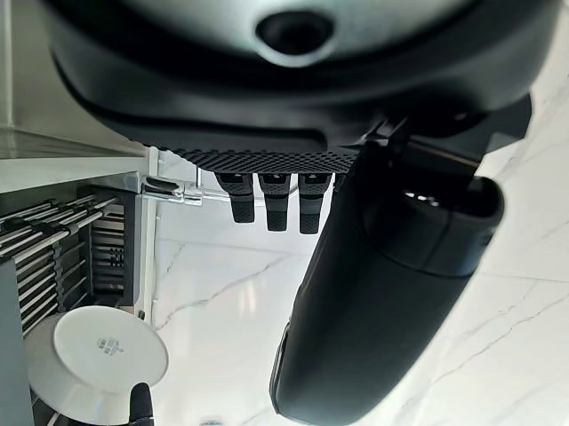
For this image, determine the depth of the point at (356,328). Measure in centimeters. 6.1
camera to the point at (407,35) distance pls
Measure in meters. 0.040
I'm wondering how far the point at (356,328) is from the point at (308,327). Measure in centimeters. 1.2
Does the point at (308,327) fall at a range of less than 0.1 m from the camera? Yes.
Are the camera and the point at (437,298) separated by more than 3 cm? Yes.
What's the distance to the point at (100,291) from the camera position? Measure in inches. 18.4
